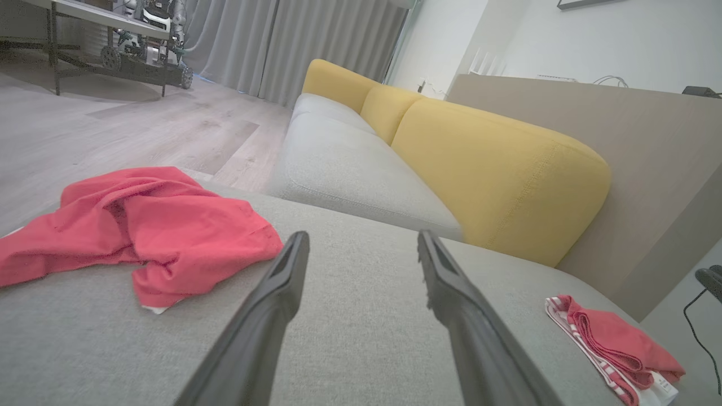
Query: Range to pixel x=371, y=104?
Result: 2283 millimeters.
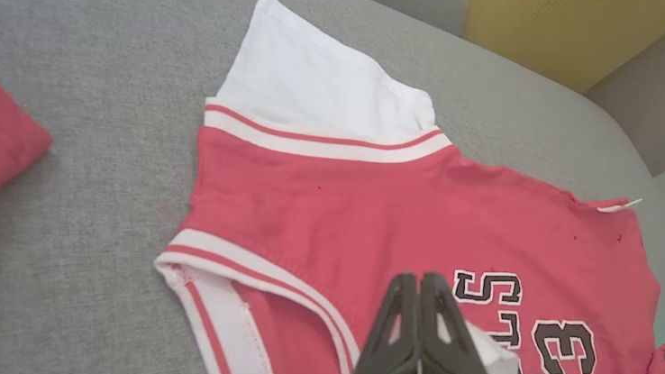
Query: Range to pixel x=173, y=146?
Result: 214 millimeters.
